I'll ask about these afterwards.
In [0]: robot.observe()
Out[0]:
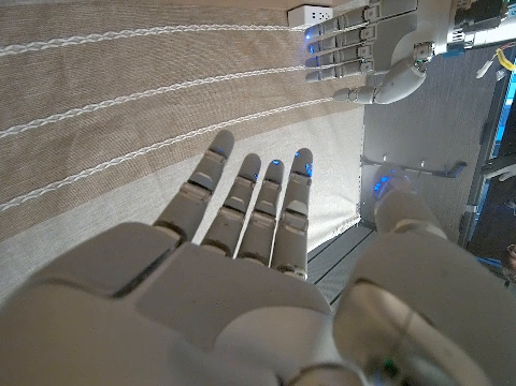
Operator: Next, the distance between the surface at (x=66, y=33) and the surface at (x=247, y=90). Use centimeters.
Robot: Approximately 38 centimetres.
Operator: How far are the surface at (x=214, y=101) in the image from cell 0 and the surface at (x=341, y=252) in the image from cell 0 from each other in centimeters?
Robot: Approximately 169 centimetres.
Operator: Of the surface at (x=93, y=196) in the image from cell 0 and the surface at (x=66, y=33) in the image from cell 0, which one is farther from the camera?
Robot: The surface at (x=93, y=196) in the image from cell 0.
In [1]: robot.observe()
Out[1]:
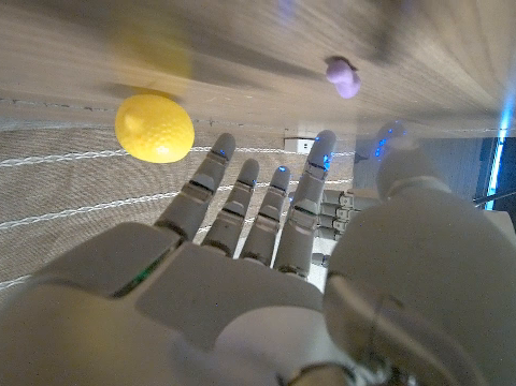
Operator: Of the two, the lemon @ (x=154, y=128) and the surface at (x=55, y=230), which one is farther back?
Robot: The surface at (x=55, y=230).
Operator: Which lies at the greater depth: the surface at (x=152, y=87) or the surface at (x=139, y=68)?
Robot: The surface at (x=152, y=87).
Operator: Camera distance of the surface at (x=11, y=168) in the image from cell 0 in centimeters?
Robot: Approximately 47 centimetres.
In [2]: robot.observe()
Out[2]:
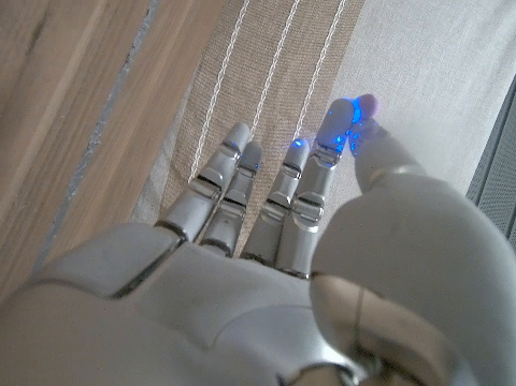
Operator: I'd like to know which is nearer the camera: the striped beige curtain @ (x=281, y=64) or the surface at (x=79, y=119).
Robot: The surface at (x=79, y=119).
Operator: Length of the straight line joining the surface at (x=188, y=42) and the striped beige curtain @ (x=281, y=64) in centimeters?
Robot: Approximately 23 centimetres.
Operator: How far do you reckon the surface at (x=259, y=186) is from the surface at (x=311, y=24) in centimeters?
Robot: Approximately 39 centimetres.
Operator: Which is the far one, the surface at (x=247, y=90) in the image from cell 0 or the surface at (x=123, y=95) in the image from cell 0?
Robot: The surface at (x=247, y=90) in the image from cell 0.
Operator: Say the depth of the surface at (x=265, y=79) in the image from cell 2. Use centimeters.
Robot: Approximately 58 centimetres.
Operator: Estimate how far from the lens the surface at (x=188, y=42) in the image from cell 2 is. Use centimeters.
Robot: Approximately 45 centimetres.
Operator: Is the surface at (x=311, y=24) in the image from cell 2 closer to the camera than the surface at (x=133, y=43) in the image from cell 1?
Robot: Nope.
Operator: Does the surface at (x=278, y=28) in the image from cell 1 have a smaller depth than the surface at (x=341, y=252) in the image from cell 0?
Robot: Yep.
